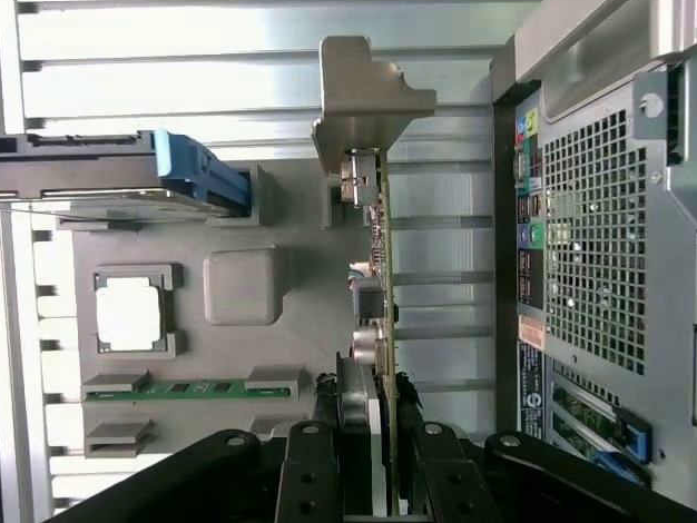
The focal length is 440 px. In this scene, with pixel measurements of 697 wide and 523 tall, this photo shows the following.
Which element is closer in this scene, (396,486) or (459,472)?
(459,472)

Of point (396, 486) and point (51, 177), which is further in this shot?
point (51, 177)

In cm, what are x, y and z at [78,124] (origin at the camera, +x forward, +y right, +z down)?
(31.0, -19.4, -9.9)

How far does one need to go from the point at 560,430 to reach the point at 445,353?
3.45 inches

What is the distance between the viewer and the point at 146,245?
0.305 meters

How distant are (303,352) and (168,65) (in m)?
0.225

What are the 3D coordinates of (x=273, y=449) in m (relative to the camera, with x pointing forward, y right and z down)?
(0.105, -0.018, 0.045)

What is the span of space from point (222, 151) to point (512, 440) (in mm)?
273

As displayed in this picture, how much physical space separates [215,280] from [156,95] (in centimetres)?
20.6

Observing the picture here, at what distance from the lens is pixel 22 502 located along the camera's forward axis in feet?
1.053

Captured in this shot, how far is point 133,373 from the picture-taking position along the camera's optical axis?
307mm

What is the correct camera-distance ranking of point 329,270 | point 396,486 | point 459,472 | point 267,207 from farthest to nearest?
point 329,270 > point 267,207 > point 396,486 > point 459,472

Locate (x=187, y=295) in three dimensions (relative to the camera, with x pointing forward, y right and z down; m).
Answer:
(0.308, -0.114, 0.024)

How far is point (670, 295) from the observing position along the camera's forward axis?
0.160m

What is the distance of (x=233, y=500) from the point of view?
94 mm

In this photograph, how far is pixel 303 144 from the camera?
311 mm

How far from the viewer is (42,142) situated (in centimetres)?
15.6

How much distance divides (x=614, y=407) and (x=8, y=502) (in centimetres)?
40.9

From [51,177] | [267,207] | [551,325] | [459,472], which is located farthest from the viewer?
[267,207]

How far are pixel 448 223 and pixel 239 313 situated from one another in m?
0.190

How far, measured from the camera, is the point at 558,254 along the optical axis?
0.804ft

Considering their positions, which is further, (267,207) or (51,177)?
(267,207)

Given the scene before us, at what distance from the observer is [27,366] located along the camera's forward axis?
1.035ft
